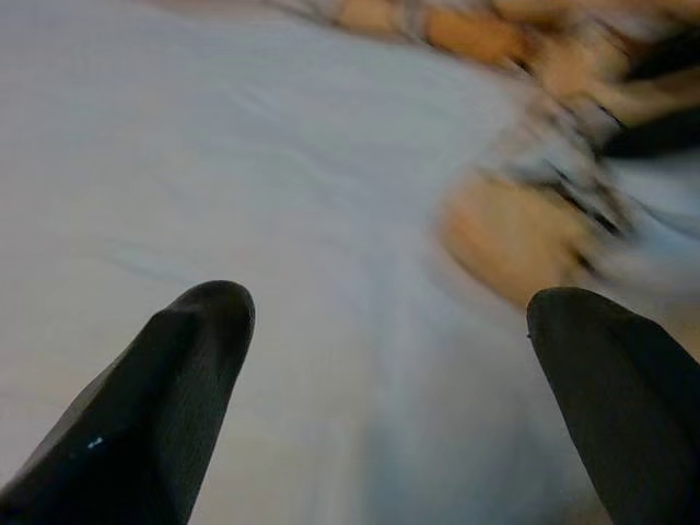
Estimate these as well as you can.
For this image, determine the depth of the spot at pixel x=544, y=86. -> Approximately 36.6 centimetres
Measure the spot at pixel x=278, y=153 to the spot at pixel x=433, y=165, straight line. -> Approximately 12.5 centimetres
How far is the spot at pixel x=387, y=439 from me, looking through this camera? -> Approximately 22.6 centimetres
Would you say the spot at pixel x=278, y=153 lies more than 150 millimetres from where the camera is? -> Yes
